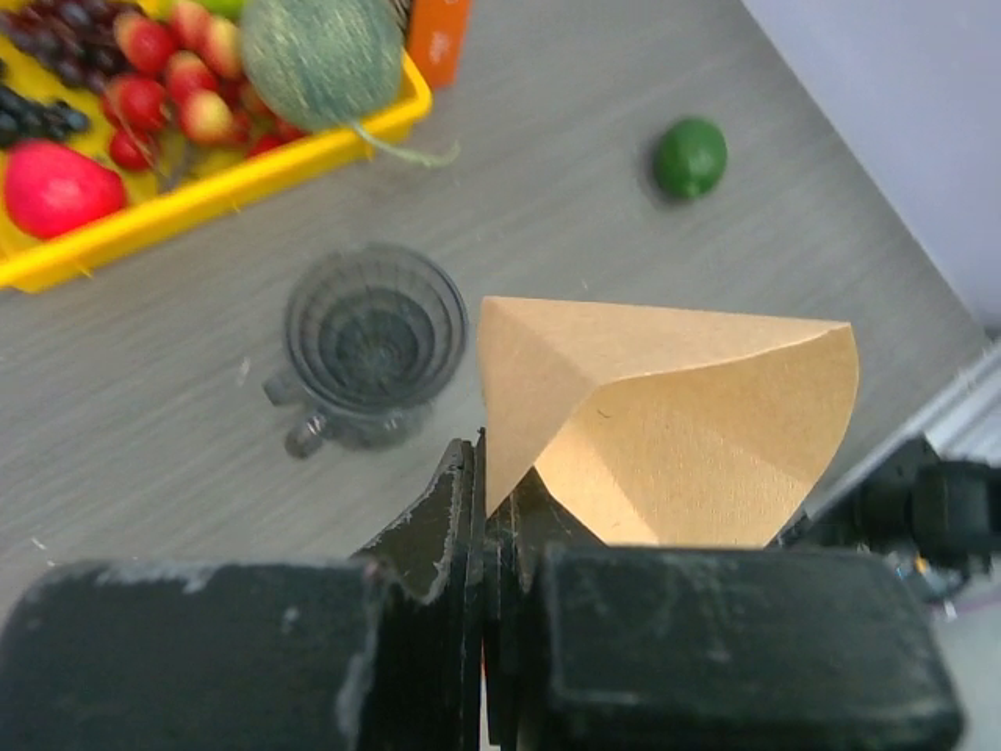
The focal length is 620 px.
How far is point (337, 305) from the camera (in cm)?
38.3
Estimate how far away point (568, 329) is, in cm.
12.6
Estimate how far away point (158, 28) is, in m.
0.464
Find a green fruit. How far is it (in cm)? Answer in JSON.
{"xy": [690, 160], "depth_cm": 57.1}
